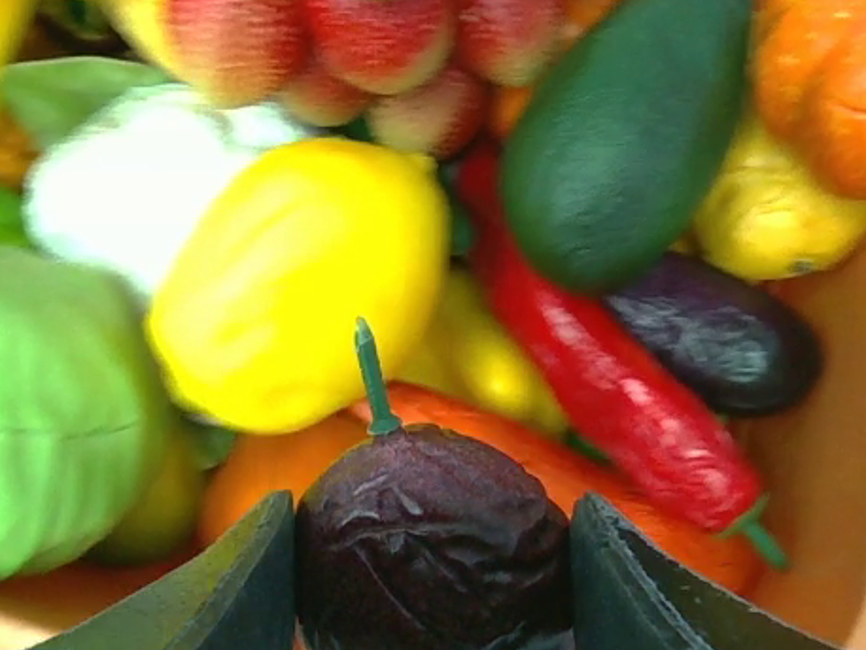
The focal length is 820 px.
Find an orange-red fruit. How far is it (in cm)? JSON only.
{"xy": [386, 36], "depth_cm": 19.9}
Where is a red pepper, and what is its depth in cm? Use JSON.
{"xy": [630, 405], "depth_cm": 23.1}
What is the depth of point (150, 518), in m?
0.262
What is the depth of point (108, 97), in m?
0.257
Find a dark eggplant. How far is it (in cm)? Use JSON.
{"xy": [713, 327], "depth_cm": 24.4}
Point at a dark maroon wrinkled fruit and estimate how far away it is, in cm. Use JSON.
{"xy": [430, 528], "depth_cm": 12.7}
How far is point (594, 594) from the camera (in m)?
0.095
